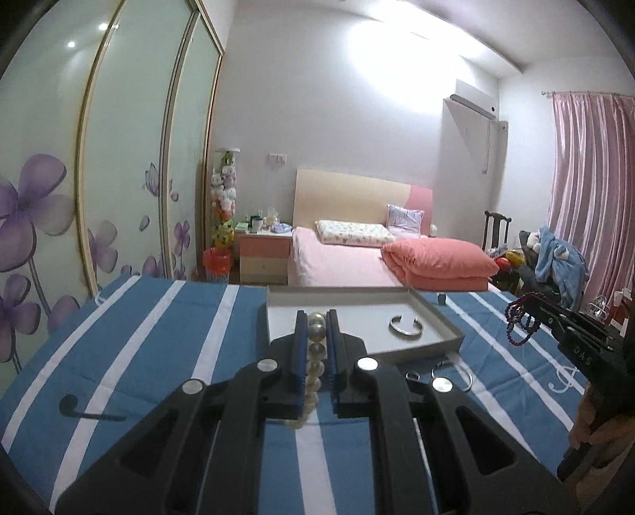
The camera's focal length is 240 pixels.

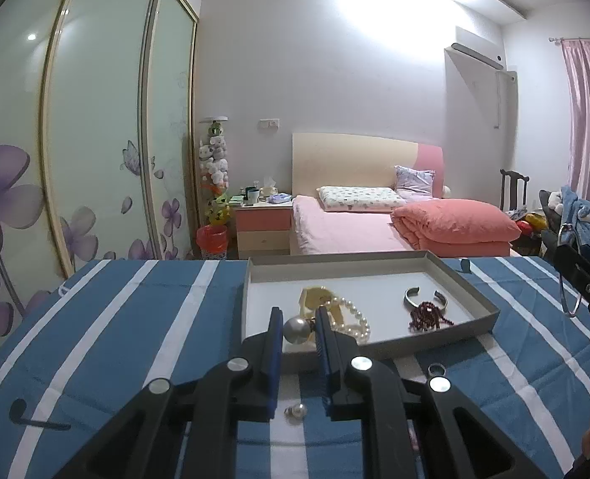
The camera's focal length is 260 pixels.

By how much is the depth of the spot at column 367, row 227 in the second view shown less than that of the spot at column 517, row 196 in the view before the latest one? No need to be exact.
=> 0.6 meters
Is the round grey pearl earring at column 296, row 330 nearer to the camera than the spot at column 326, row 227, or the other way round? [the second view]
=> the round grey pearl earring at column 296, row 330
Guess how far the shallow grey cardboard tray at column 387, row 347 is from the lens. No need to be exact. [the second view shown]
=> 0.2 meters
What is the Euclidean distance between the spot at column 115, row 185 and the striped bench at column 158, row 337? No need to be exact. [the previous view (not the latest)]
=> 0.9 meters
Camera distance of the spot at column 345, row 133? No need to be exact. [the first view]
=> 2.1 meters
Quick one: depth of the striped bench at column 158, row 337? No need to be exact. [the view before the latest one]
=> 0.3 meters
